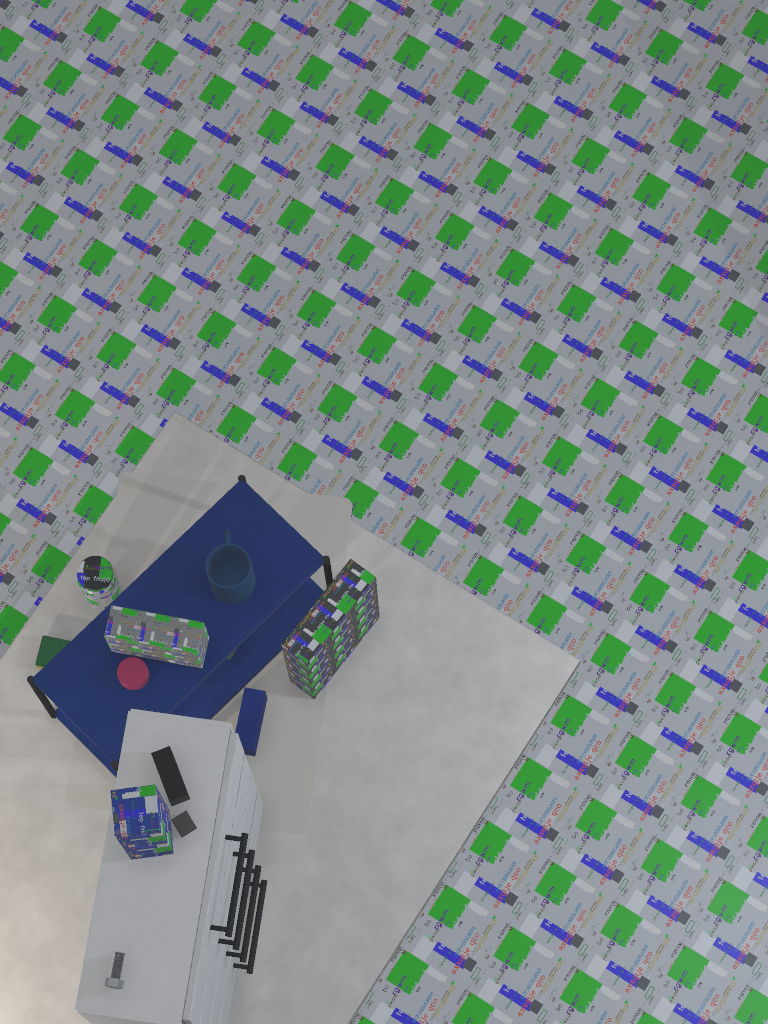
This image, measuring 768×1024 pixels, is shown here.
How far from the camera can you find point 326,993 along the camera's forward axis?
4.667 metres

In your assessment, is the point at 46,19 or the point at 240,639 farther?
the point at 46,19

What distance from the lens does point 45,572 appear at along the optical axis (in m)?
5.729

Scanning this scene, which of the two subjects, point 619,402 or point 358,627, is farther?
point 619,402

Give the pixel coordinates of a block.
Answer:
(170,776)

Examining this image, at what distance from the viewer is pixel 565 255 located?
19.409 ft

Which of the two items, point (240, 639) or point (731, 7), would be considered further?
point (731, 7)

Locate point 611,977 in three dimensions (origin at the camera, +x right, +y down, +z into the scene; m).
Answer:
(0.467, 0.956, 5.454)

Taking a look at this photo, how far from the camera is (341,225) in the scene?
5948mm

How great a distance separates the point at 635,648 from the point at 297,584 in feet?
4.187

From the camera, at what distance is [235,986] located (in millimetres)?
4674

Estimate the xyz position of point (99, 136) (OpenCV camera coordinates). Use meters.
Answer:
(-0.645, -0.852, 6.024)

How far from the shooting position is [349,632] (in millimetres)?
4705

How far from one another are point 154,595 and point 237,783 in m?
0.467

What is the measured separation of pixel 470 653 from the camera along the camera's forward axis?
4839 millimetres

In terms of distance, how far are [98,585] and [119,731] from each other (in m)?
0.341

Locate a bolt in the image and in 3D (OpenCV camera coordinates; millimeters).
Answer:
[116, 972], at (-406, 699, 4030)

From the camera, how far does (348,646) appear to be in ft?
15.681

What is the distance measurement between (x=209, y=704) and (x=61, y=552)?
104.4 cm
